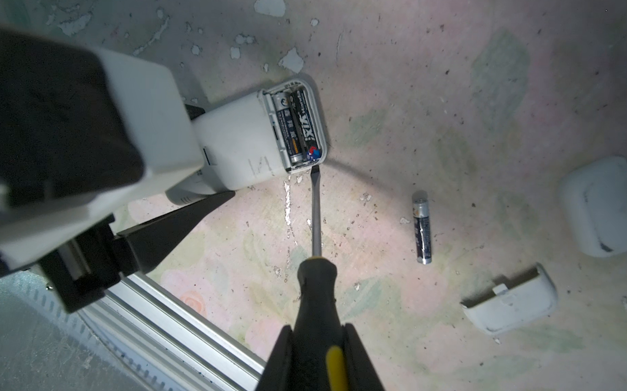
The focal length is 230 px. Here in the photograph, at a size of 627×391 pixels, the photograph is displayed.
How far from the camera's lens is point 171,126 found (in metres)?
0.068

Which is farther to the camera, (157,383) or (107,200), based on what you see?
(157,383)

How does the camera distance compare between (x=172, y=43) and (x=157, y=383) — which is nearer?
(x=172, y=43)

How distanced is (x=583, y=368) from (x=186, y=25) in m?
0.371

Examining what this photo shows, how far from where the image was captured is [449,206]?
0.158 meters

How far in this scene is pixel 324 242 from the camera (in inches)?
7.16

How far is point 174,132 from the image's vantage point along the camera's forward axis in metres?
0.069

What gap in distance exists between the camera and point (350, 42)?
0.150 metres

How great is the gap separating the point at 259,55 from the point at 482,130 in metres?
0.153

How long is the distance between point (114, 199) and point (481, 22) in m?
0.190

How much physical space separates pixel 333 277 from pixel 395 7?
0.150 m

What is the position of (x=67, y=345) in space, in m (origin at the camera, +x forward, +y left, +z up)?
(0.274, 0.297, -0.170)

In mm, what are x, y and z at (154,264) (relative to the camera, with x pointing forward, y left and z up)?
(121, 84, -34)

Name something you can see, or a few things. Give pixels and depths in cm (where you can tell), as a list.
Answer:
- screwdriver (315,218)
- loose battery (422,228): 15.6 cm

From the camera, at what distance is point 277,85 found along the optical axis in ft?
0.530

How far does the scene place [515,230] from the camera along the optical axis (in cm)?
15.3

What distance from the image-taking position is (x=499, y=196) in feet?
0.494

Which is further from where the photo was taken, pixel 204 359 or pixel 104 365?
pixel 104 365
